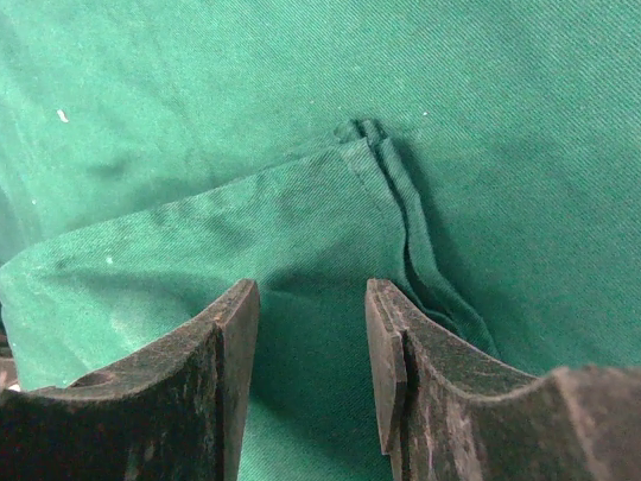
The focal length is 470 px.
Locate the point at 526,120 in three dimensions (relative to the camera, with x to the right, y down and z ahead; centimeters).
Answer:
(5.1, -3.0, 11.3)

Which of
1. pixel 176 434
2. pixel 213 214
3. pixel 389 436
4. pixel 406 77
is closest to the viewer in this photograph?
pixel 176 434

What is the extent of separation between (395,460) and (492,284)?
0.058 meters

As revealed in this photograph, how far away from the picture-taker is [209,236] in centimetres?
15.8

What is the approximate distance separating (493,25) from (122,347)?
0.474 feet

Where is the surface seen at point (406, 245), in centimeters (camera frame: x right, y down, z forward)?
(2.5, 0.1, 13.5)

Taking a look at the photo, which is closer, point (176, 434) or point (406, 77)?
point (176, 434)

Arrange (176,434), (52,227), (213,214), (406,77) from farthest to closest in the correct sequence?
(52,227) > (213,214) > (406,77) > (176,434)

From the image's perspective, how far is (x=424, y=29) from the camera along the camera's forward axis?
119 mm

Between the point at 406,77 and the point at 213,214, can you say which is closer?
the point at 406,77

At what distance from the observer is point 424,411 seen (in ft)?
0.210

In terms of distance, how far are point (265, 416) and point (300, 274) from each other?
0.151 ft

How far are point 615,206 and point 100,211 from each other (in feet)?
0.680

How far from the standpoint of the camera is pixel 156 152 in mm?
185

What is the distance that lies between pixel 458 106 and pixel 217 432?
0.095 metres

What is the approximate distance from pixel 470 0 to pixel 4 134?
0.247 meters

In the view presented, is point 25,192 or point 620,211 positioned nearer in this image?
point 620,211

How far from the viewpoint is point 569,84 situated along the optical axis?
0.106 meters

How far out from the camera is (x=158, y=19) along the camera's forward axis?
164mm

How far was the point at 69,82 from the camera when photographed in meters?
0.204

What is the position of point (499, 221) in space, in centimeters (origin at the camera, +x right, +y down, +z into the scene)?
(4.8, -0.5, 12.3)

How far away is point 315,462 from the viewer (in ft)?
0.473

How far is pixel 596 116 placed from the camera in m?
0.105
